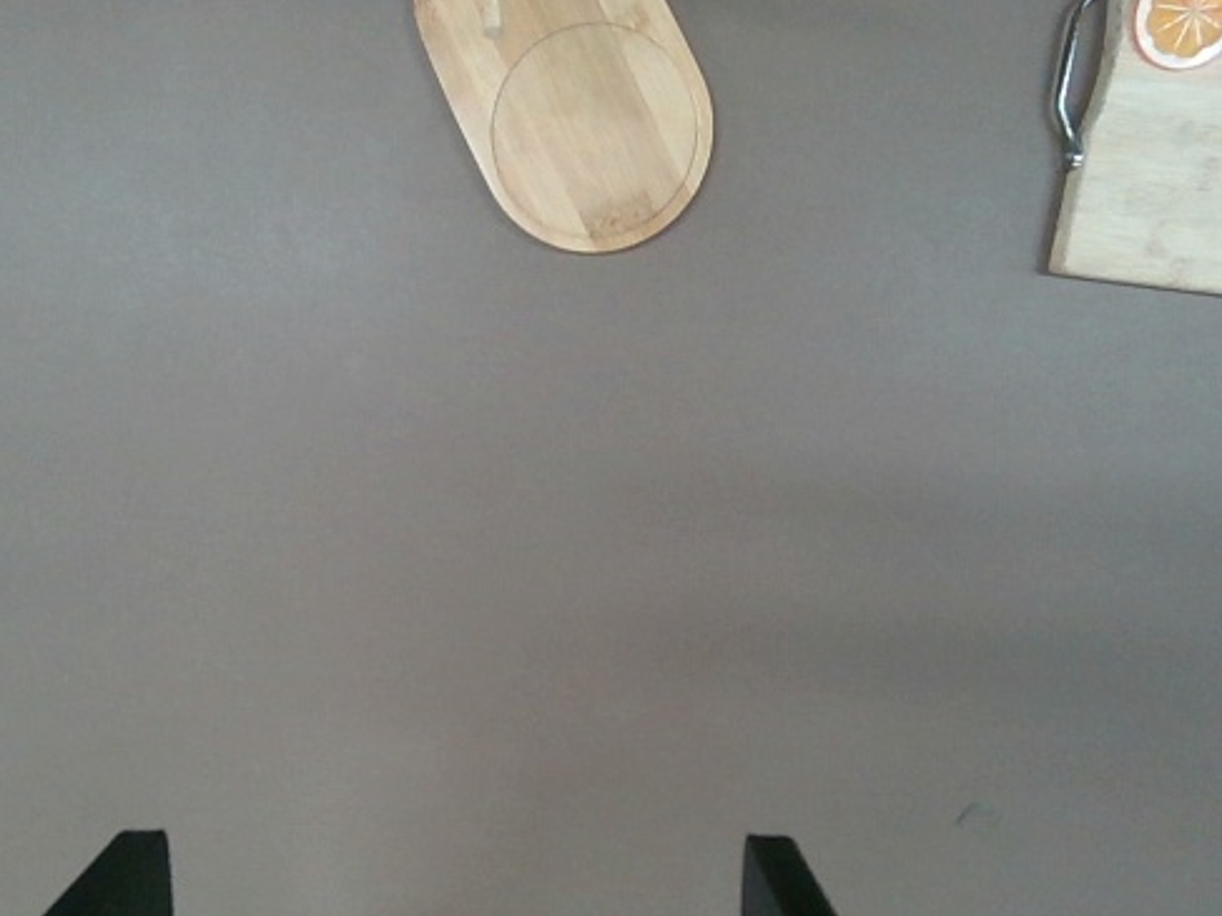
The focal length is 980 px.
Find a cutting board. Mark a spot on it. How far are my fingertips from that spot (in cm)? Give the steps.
Where the fingertips would meet: pixel (456, 890), depth ~ 16.4 cm
Cutting board: pixel (578, 104), depth ~ 56.4 cm
Ahead = object depth - fingertip depth = 56.4 - 16.4 = 40.0 cm
Right of the fingertips ~ 4.6 cm
Down from the fingertips ~ -30.6 cm
Distance = sqrt(ahead**2 + right**2 + down**2) = sqrt(40.0**2 + 4.6**2 + (-30.6)**2) = 50.6 cm
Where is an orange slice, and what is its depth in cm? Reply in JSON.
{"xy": [1193, 8], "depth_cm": 53.3}
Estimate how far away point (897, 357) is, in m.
0.593
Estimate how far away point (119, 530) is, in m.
0.628
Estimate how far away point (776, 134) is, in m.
0.572
